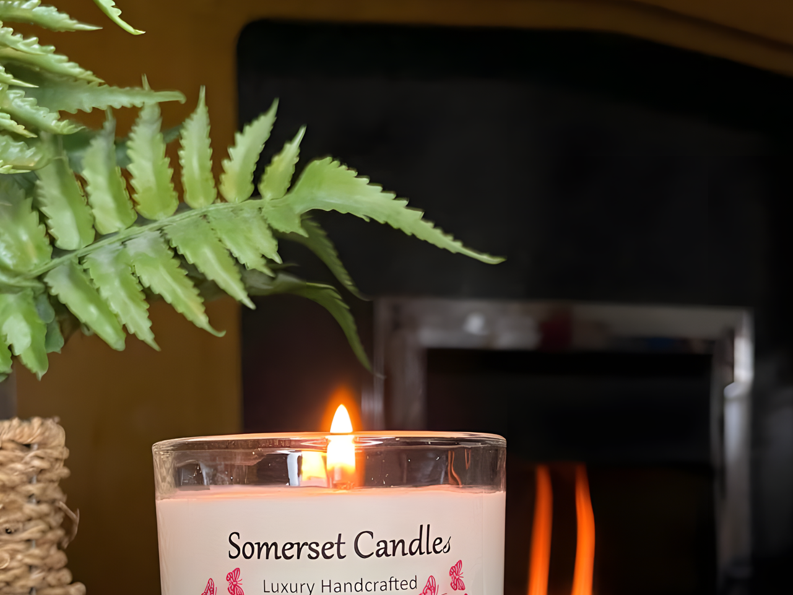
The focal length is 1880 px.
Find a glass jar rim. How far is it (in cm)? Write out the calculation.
Pixel: (323, 439)
Endpoints: (153, 446), (502, 439)
Span in the image = sqrt((502 - 153)**2 + (446 - 439)**2) = 349 px
Real span ~ 7.7 cm
Depth = focal length * real span / span in the image = 1880 * 7.7 / 349 = 41.5 cm
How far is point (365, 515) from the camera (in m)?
0.405
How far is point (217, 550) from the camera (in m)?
0.414
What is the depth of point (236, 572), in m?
0.412
